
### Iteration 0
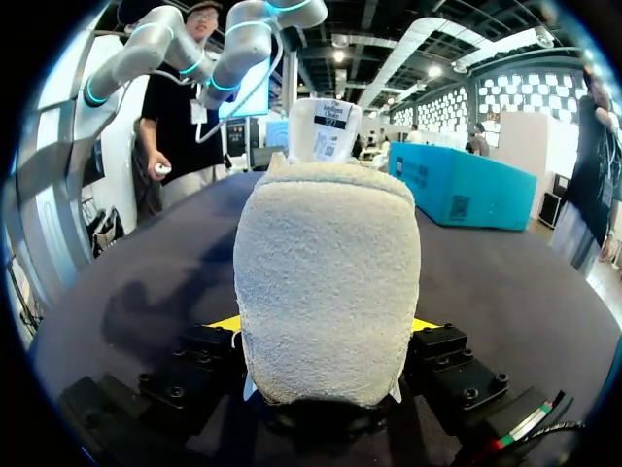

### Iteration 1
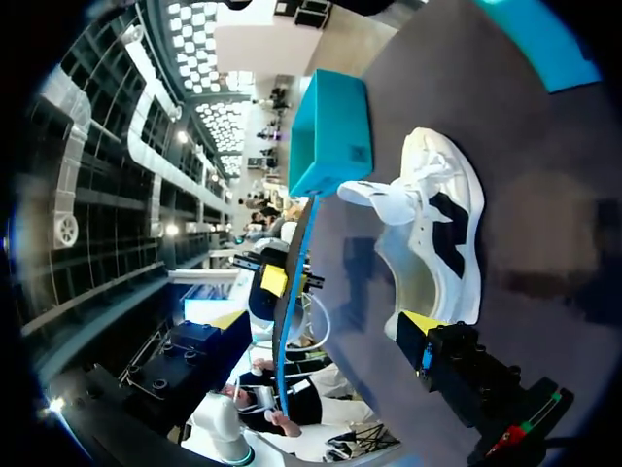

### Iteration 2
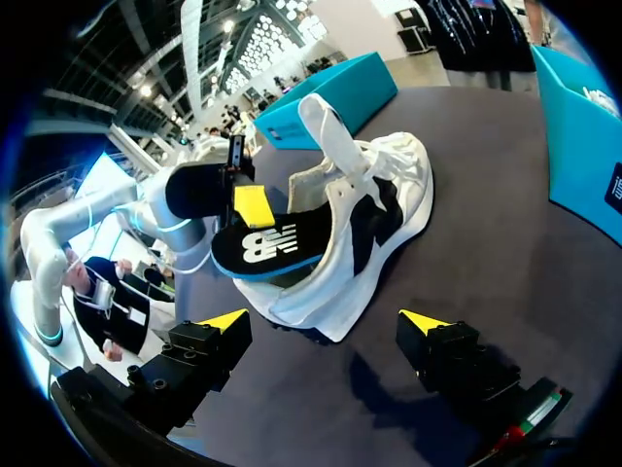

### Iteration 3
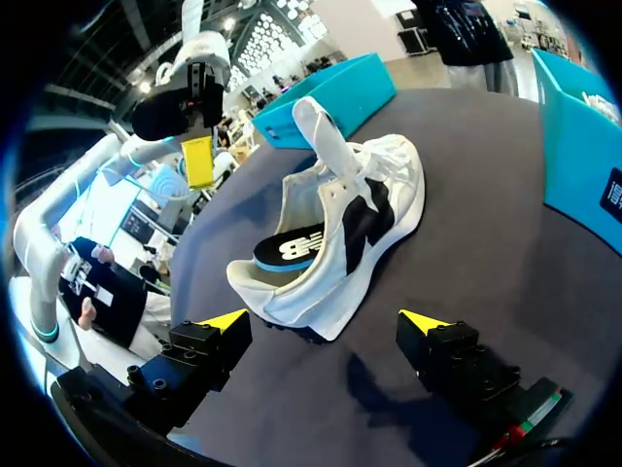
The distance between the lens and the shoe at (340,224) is 16.8 cm.
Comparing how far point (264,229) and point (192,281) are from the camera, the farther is point (192,281).
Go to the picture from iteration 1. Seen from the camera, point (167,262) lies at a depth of 577.0 cm.
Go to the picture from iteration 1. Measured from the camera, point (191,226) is 696.7 cm away.
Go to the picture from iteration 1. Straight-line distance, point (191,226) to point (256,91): 582.5 cm.
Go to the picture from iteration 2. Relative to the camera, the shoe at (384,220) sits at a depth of 18.9 cm.
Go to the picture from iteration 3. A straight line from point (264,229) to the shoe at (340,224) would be 26.6 cm long.
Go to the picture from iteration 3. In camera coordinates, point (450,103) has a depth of 31.4 cm.
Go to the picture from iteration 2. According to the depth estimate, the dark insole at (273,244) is 14.4 cm from the camera.
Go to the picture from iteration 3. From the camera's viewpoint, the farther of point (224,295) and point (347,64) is point (347,64).
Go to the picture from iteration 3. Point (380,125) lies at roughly 39.2 cm from the camera.
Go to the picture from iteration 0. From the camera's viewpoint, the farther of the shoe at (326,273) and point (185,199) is point (185,199).
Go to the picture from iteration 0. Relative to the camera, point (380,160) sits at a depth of 230.6 cm.
